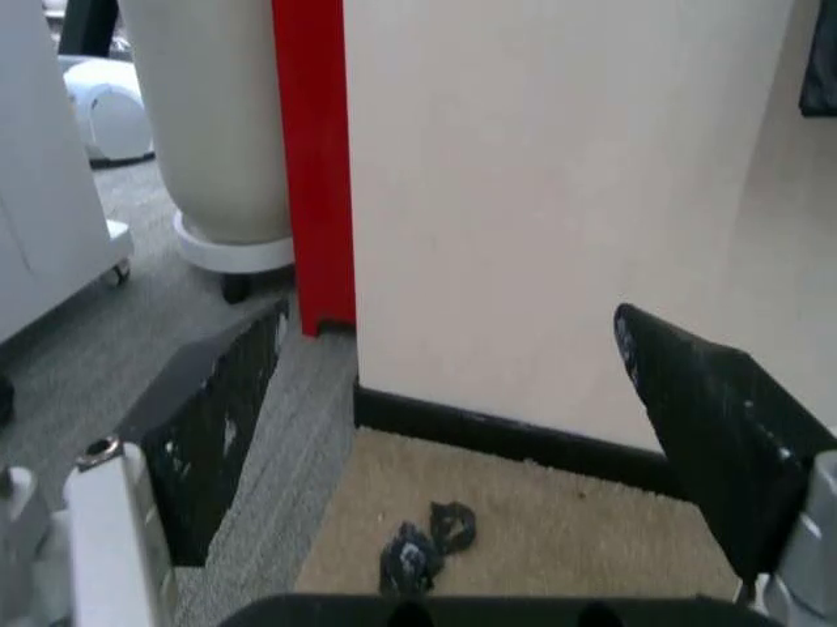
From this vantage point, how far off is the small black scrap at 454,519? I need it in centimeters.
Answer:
56.7 cm.
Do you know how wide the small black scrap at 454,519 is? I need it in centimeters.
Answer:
5.8 cm.
